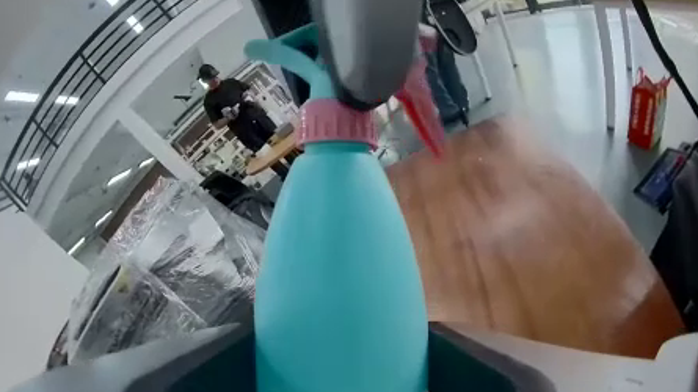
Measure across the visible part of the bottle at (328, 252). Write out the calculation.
Real size ≈ 4.7 cm
Endpoints: (264, 254), (413, 251)
Apparent size = √((413 - 264)² + (254 - 251)²) = 149 px
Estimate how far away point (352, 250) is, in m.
0.065
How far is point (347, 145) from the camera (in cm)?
7.4
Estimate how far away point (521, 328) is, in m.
0.193
